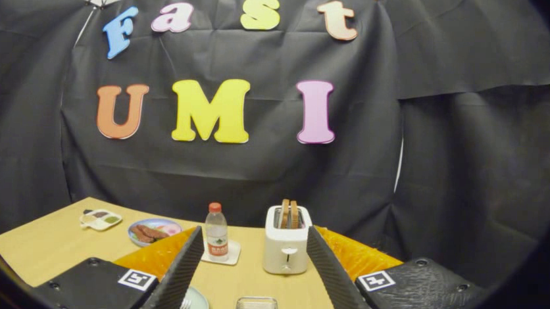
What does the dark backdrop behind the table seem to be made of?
Black cloth or fabric
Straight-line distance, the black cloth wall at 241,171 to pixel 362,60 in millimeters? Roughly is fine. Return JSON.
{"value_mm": 789}
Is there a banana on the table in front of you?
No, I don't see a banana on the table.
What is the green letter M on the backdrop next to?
The letter M is yellow, not green, and it sits between the U and the I.
